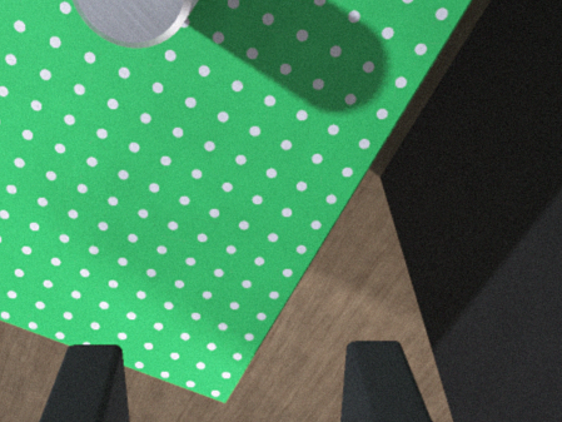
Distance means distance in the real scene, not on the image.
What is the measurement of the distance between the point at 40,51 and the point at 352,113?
238 millimetres

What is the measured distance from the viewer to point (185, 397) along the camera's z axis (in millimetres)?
1751

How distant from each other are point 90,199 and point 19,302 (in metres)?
0.14

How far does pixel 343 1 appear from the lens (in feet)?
1.45

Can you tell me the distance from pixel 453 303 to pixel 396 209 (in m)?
0.36

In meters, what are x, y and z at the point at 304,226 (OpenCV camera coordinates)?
(0.020, 0.013, 0.529)

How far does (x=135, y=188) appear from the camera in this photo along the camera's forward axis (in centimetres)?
51.3

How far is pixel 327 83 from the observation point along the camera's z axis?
46.9cm

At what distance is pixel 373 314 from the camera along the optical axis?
1.60m

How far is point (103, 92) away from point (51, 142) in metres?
0.06

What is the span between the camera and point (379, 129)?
487 millimetres

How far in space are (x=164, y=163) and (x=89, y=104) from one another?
7.4 cm

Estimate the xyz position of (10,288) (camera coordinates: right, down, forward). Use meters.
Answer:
(-0.249, 0.071, 0.563)

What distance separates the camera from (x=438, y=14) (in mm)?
445

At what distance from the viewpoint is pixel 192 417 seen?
1789 millimetres

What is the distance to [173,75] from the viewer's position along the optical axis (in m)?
0.47

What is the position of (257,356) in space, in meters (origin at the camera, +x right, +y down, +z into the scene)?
(-0.064, 0.388, 1.674)

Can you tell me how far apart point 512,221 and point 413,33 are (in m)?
0.48
